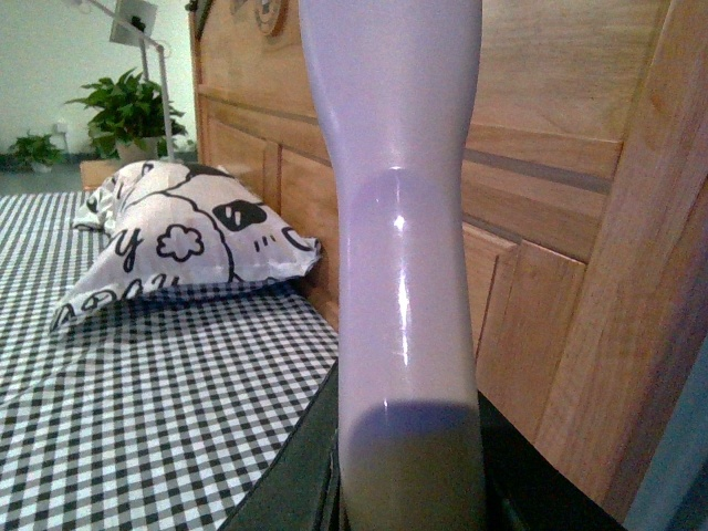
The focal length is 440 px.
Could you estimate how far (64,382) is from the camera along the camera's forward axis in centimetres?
55.1

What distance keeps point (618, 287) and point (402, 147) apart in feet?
0.974

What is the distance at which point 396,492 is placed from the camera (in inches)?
2.50

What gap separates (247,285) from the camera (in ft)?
2.480

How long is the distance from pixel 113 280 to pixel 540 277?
578 millimetres

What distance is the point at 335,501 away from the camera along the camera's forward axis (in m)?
0.067

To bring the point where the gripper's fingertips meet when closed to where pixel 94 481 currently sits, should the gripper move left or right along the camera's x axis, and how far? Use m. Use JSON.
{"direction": "left", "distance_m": 0.258}

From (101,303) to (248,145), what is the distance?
501 millimetres

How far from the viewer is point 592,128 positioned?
32.0cm

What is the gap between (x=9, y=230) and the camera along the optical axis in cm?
103.6

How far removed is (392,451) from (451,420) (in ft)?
0.034

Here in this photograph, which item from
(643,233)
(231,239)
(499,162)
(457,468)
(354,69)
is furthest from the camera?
(231,239)

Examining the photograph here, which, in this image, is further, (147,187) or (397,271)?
(147,187)

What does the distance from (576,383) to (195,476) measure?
14.39 inches

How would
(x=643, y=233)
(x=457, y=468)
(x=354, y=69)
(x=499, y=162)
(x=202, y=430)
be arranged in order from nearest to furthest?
(x=457, y=468) → (x=354, y=69) → (x=643, y=233) → (x=499, y=162) → (x=202, y=430)

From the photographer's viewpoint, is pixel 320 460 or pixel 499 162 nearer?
pixel 320 460

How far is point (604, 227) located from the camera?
1.048 ft

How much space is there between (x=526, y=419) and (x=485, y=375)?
59 mm

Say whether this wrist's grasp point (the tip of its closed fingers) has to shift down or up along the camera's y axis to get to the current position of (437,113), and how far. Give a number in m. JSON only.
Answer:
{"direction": "up", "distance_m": 0.054}

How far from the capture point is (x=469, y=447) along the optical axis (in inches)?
2.64

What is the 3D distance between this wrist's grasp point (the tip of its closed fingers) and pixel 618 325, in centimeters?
28.8

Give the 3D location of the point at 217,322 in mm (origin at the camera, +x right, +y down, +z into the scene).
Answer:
(-222, 84, 713)

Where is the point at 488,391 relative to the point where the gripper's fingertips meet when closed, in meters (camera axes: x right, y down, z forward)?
(0.128, 0.100, 0.346)

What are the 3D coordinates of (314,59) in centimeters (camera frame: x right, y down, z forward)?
(-0.9, -4.8, 9.9)

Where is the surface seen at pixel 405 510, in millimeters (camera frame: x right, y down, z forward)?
(7, 34, 63)

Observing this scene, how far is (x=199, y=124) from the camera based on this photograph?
4.316ft

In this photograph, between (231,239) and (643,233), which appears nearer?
(643,233)
